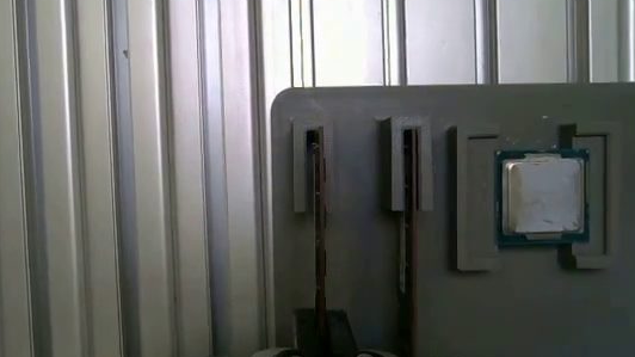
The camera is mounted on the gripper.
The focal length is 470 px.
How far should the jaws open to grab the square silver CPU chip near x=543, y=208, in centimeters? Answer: 3.3 centimeters or so.
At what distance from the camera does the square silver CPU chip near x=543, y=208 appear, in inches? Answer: About 7.2 inches.
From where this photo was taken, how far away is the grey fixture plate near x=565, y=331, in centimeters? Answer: Approximately 19.6 centimeters.
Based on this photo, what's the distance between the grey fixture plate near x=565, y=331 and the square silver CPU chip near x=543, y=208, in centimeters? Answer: 5.7 centimeters
